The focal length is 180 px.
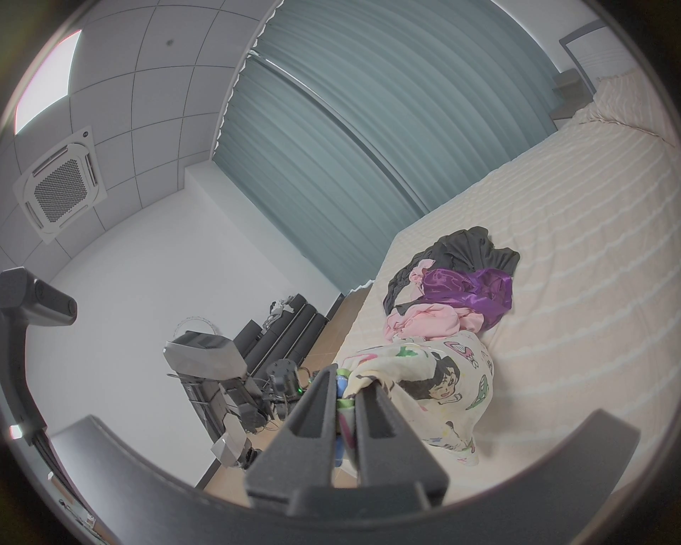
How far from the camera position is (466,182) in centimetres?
117.9

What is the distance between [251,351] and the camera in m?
1.666

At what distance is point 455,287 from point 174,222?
298.9 centimetres

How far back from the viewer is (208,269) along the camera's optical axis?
78.68 inches

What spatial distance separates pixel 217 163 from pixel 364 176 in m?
2.275

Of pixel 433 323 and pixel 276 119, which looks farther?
pixel 276 119

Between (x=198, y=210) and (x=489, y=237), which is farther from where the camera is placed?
(x=198, y=210)

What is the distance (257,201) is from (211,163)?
3.317 ft

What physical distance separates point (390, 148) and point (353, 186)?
1.613 ft

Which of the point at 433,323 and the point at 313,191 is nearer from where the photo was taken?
the point at 433,323

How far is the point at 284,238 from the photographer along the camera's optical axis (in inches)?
95.87

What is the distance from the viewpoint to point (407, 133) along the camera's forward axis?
116.3 centimetres

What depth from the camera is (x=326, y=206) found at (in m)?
1.913

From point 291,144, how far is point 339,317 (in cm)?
202.9

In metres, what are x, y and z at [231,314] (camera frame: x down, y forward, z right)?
(0.514, 1.998, -1.316)

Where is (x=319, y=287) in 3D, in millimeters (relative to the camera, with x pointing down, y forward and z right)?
(214, 2484, -276)

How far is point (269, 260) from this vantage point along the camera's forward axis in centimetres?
219.8

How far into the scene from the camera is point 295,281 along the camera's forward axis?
231.5 centimetres

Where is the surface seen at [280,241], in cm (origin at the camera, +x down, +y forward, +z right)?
(-41.9, 238.4, -80.3)

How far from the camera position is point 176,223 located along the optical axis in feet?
6.214

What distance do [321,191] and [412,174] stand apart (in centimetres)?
92.6

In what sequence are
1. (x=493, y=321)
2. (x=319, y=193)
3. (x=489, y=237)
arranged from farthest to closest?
(x=319, y=193) > (x=489, y=237) > (x=493, y=321)

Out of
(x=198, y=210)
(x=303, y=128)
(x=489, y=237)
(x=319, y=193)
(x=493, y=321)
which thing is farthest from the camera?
(x=198, y=210)
